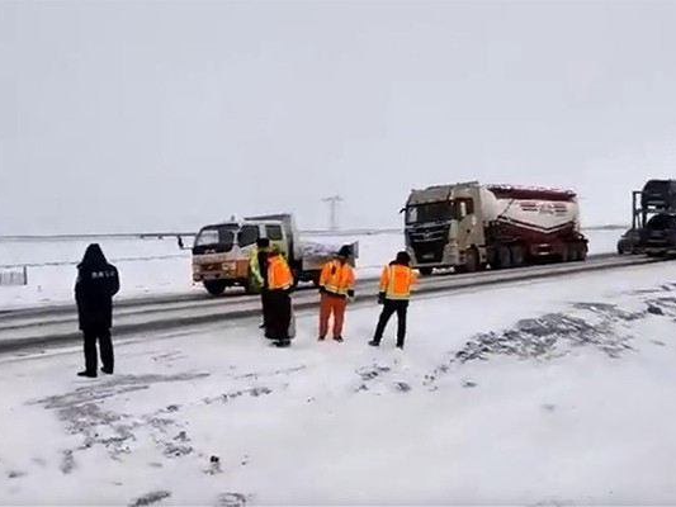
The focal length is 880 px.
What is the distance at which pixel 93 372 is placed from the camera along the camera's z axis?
37.8 ft

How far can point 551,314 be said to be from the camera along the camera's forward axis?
1805 cm

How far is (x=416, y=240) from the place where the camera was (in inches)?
1296

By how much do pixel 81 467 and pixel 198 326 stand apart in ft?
27.7

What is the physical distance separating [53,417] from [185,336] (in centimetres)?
570

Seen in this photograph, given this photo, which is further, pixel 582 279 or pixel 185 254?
pixel 185 254

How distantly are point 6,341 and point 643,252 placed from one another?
32.8 metres

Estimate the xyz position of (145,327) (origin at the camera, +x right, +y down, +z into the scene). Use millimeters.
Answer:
(-3732, 1437, 17117)

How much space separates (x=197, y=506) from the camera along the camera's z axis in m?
8.05

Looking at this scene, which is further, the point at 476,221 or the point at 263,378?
the point at 476,221

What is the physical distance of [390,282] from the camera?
14058 millimetres

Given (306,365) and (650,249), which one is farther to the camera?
(650,249)

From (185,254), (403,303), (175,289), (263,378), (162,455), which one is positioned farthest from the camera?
(185,254)

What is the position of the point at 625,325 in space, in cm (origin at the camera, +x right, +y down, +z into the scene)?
(609, 151, 1850)

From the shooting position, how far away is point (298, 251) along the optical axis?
2621cm

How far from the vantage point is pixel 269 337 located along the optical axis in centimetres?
1431

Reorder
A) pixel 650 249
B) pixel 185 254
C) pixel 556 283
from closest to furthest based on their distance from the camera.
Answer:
pixel 556 283 < pixel 650 249 < pixel 185 254

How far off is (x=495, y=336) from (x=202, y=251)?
11986mm

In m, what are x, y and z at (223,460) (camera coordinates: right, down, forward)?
(-1.17, 2.12, 9.04)

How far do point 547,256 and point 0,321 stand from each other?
24356 mm

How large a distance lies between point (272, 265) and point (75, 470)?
5.97 m

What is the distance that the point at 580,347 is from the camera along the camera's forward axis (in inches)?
626

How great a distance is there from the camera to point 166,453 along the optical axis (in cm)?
901
